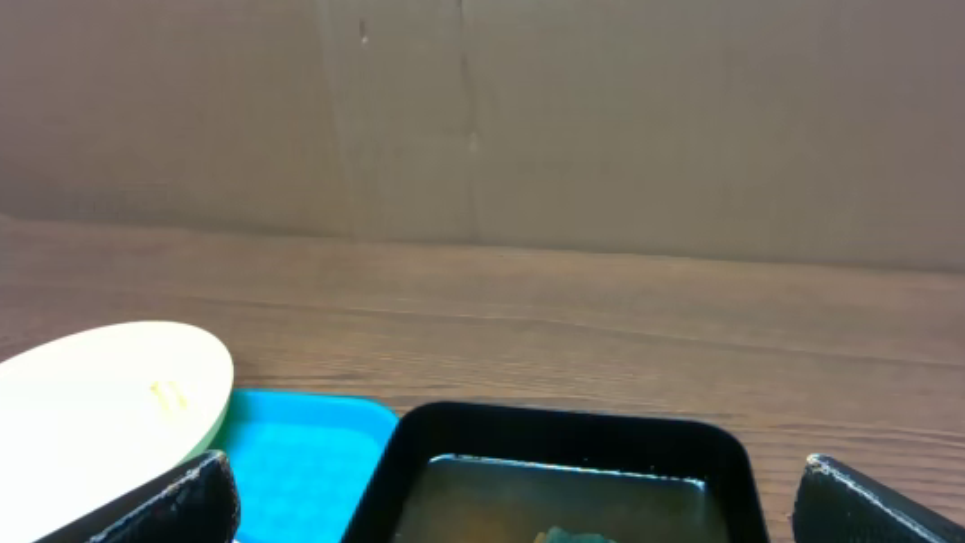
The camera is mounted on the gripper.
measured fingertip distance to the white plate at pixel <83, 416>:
40.8 cm.
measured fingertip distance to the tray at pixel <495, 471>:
25.6 cm.
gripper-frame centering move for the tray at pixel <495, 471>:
Left: 1.1 cm / down: 17.5 cm.
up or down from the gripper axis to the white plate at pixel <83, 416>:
Down.
